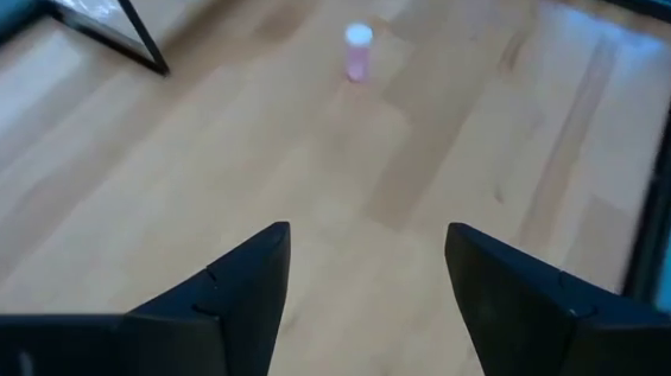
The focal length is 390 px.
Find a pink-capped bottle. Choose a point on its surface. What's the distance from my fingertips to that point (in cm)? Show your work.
Where the fingertips would meet: pixel (368, 246), depth: about 11.0 cm
Pink-capped bottle: pixel (359, 33), depth: about 39.5 cm
Forward = object depth - fingertip depth = 39.5 - 11.0 = 28.5 cm
Right of the fingertips: about 1.8 cm
Down from the fingertips: about -16.9 cm
Distance = sqrt(forward^2 + right^2 + down^2) = sqrt(28.5^2 + 1.8^2 + (-16.9)^2) = 33.2 cm
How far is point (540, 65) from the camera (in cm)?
45.7
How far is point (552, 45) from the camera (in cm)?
47.2
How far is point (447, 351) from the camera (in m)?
0.31
